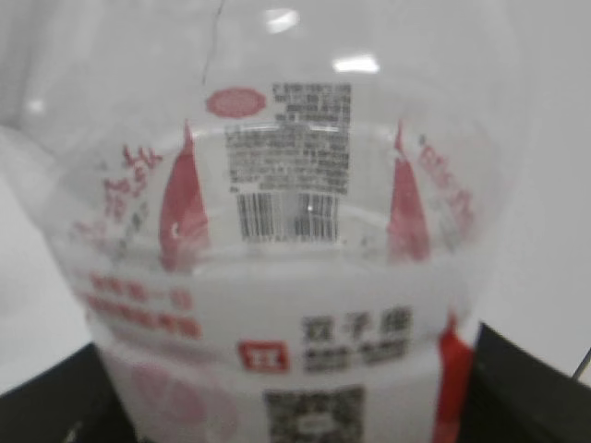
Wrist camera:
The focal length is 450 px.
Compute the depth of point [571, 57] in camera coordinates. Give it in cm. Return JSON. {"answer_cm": 25.7}
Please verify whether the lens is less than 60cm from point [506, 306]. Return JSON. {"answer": true}
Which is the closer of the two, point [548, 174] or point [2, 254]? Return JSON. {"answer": "point [548, 174]"}
